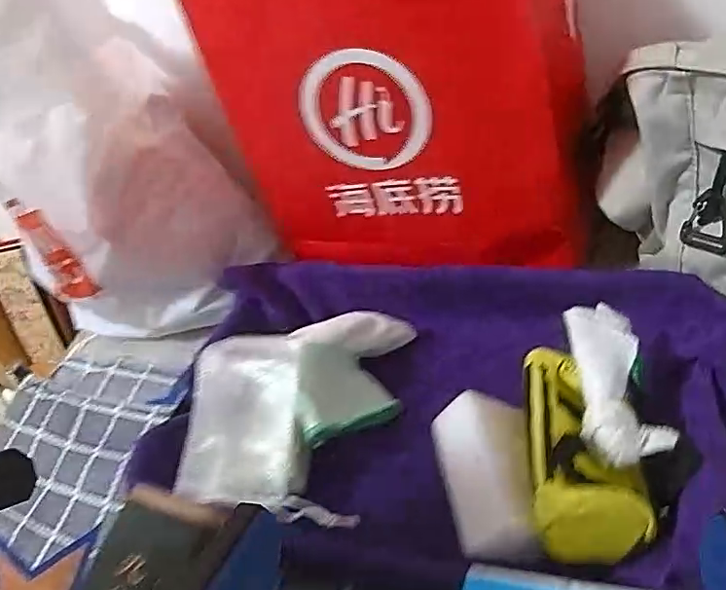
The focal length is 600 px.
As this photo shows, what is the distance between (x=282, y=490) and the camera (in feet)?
1.044

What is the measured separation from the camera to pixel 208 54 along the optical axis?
37.7 cm

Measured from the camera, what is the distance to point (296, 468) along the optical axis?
333 millimetres

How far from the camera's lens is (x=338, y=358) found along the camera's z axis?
0.369 metres

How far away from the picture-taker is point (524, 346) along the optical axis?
1.236 feet

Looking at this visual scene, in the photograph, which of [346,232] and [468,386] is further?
[346,232]

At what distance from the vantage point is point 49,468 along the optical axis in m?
0.452

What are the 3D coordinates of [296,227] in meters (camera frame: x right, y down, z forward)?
(-0.052, -0.052, 0.461)

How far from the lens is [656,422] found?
292 mm

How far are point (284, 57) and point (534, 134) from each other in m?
0.162

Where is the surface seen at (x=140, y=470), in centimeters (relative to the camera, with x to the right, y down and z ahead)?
(-14.8, 10.8, 35.9)

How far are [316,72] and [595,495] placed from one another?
28.6 cm

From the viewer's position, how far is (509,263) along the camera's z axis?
395 millimetres

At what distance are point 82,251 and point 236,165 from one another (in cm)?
16.4

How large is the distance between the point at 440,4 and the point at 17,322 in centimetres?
90.3

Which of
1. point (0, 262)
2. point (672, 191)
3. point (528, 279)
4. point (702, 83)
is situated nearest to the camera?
point (702, 83)

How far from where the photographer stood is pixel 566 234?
1.212 ft

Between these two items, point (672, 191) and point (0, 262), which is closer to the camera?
point (672, 191)

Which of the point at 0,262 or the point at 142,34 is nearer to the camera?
the point at 142,34

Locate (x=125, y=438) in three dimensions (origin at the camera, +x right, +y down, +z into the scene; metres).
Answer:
(-0.195, 0.108, 0.445)

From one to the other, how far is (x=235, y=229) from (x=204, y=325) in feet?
0.286

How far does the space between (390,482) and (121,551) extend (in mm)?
160

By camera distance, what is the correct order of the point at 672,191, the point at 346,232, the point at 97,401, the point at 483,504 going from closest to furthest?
the point at 483,504, the point at 672,191, the point at 346,232, the point at 97,401
